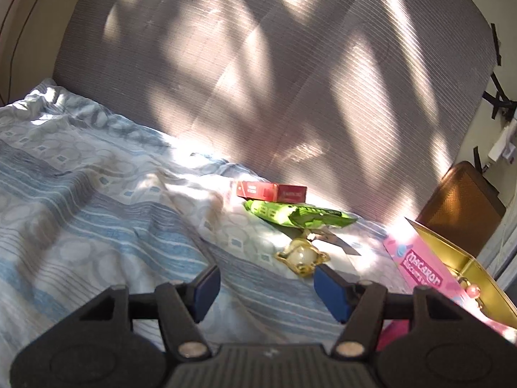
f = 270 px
The span of the green packet seen at (303, 216) along its longest direction is 0.14 m.
